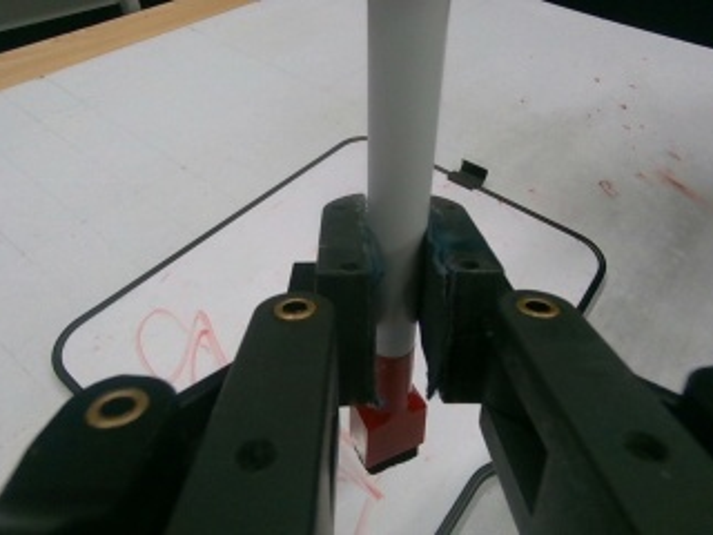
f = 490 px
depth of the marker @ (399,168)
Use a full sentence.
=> In this image, the depth of the marker @ (399,168) is roughly 0.088 meters.
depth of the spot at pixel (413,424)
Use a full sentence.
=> In this image, the depth of the spot at pixel (413,424) is roughly 0.109 meters.
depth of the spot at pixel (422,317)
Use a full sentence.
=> In this image, the depth of the spot at pixel (422,317) is roughly 0.098 meters.
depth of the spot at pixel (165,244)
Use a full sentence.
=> In this image, the depth of the spot at pixel (165,244) is roughly 0.234 meters.
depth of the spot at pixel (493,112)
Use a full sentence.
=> In this image, the depth of the spot at pixel (493,112) is roughly 0.328 meters.
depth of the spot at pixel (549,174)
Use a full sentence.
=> In this image, the depth of the spot at pixel (549,174) is roughly 0.285 meters.
